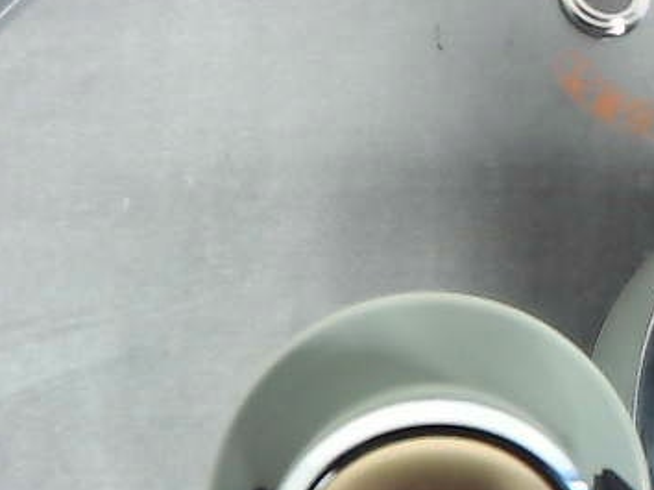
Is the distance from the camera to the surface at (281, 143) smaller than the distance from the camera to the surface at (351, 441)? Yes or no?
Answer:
No.
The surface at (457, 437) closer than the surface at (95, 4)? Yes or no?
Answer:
Yes.
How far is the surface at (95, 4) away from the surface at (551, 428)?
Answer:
18.7 inches.
